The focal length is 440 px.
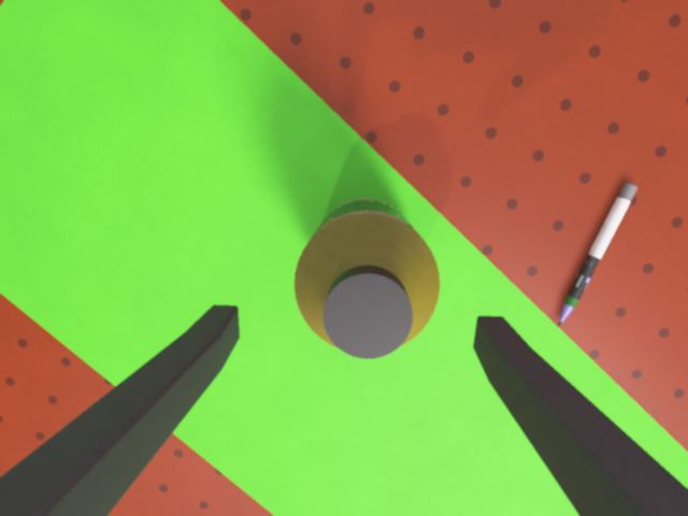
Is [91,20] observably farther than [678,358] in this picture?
No

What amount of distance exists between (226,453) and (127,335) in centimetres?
10.5

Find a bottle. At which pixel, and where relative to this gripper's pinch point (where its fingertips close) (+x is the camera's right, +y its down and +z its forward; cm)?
(367,289), offset (0.4, -0.9, 2.5)

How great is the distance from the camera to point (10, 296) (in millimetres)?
288

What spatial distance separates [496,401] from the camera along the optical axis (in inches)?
11.39

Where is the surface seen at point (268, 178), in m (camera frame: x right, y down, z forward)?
(-0.046, -0.048, 0.266)

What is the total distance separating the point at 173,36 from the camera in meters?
0.252

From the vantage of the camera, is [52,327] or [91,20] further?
[52,327]

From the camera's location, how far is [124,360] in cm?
29.4

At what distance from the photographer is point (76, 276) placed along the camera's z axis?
283 millimetres

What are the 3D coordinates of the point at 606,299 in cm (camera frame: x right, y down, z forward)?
(16.3, 2.6, 27.3)

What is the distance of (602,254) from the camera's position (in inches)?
10.29

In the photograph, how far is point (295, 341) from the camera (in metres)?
0.286

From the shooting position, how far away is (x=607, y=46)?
0.803 ft

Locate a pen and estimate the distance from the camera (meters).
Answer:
(598, 249), 0.261 meters

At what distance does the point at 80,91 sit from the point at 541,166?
275mm

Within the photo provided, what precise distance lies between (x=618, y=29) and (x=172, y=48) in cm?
25.0

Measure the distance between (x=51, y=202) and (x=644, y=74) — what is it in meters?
0.358
